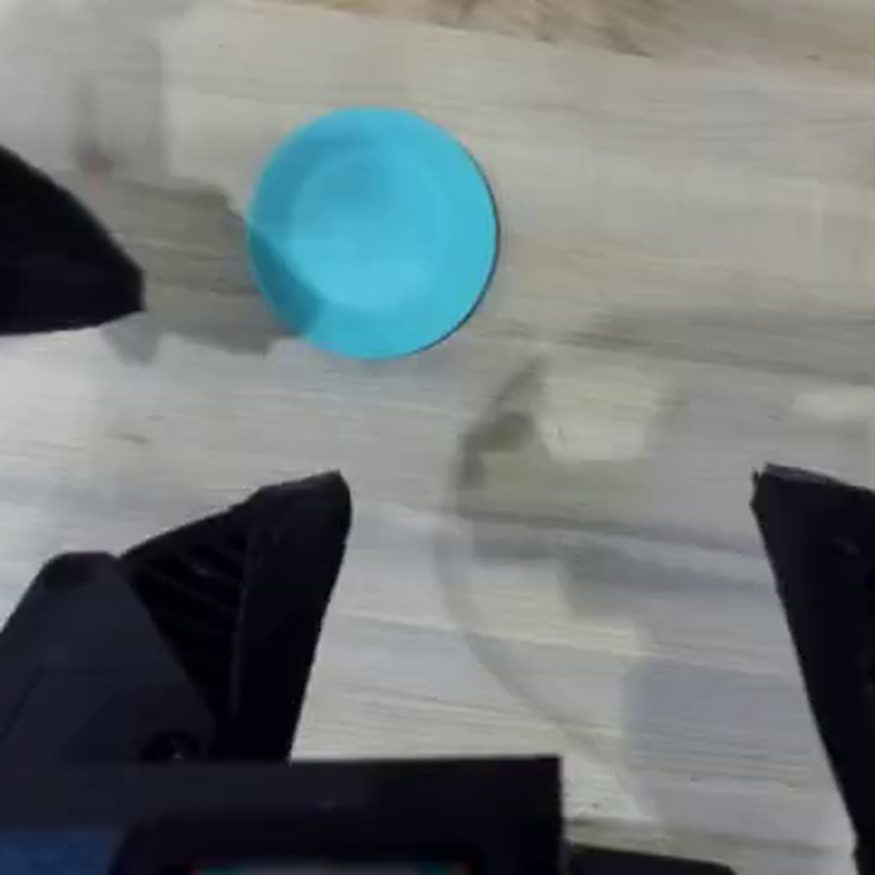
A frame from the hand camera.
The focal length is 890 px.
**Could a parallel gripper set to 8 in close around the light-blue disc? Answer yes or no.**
Yes.

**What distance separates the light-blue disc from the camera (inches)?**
16.2

